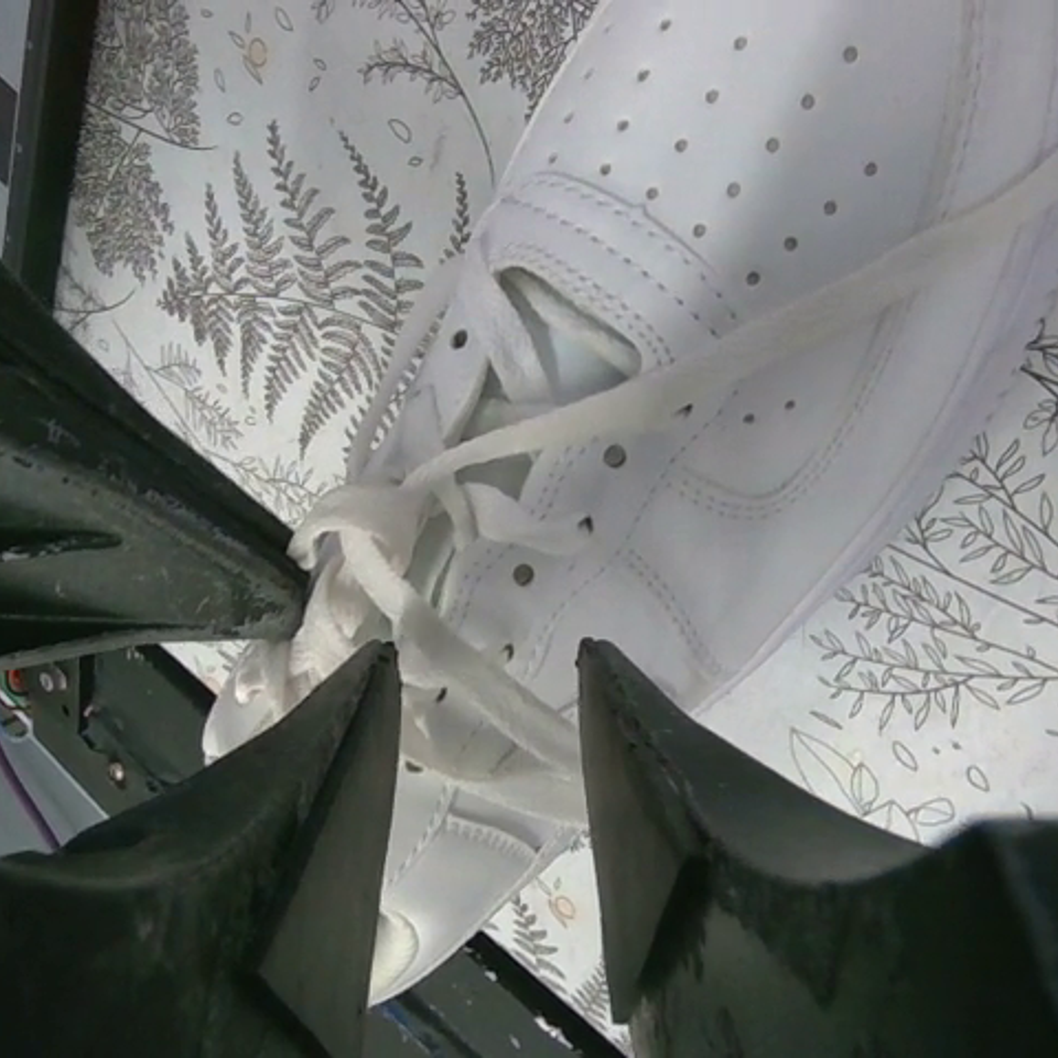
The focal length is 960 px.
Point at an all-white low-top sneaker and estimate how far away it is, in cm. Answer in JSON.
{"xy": [746, 292], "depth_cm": 14.5}
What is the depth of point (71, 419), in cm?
14.7
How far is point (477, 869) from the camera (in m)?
0.19
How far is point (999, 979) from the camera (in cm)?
3.4
